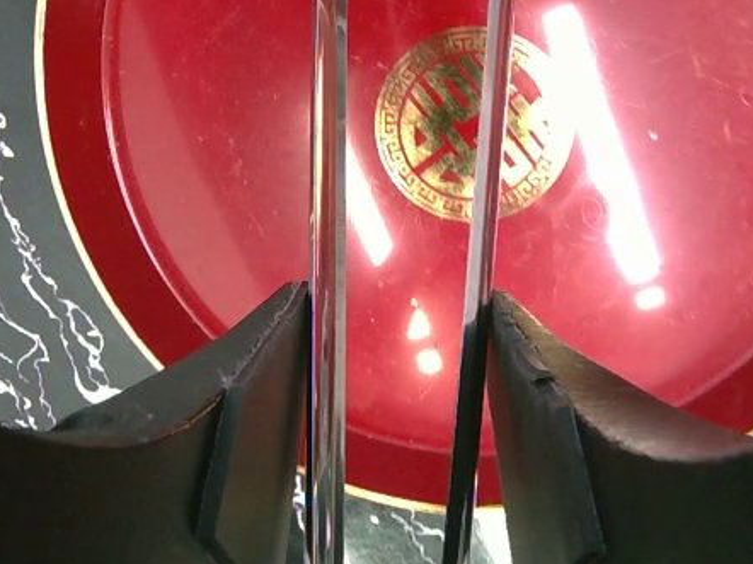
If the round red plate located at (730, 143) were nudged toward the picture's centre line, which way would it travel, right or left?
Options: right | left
left
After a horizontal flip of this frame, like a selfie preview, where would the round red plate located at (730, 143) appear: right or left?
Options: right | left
left
